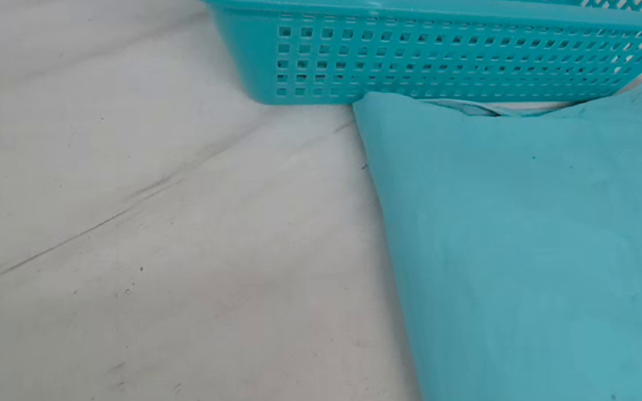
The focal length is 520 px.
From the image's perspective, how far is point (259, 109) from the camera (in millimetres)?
347

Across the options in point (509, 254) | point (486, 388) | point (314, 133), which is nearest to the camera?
point (486, 388)

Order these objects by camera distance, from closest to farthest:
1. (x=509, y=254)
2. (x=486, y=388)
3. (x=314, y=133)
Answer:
(x=486, y=388), (x=509, y=254), (x=314, y=133)

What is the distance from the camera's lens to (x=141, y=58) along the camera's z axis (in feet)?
1.18

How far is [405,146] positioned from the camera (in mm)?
307

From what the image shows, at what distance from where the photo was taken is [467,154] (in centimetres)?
30.8

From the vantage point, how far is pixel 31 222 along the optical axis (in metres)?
0.30

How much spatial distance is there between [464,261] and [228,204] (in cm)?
13.5

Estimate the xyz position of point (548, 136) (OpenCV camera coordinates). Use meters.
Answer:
(0.152, -0.041, 0.325)

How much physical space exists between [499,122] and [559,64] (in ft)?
0.20

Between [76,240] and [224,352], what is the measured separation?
9.0cm

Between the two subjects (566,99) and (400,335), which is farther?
(566,99)

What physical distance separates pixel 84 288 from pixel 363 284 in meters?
0.13

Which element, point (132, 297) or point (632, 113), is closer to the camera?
point (132, 297)

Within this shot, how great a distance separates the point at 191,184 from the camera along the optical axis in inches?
12.42

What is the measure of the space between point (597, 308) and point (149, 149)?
0.27 m

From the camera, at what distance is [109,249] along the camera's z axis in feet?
0.96

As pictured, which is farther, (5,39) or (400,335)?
(5,39)

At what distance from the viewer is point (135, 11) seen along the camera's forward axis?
37.8 cm

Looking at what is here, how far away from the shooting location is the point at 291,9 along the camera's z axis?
0.26 metres

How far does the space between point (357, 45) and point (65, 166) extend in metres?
0.16

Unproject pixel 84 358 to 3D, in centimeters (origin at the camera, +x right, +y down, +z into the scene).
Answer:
(-10.2, 6.8, 26.4)

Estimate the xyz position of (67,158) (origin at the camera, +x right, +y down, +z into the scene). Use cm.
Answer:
(-12.6, -1.9, 31.7)
